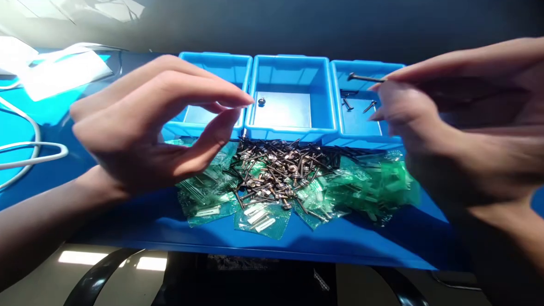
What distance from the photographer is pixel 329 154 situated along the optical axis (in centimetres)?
19.8

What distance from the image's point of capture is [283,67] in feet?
0.691

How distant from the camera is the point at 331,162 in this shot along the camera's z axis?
187mm

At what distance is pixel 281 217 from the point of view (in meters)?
0.169

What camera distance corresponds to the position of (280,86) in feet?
0.801

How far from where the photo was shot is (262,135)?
0.640 feet

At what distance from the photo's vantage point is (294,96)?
23.1 cm

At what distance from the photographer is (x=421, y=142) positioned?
9.8 centimetres

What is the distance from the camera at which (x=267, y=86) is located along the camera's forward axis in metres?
0.244
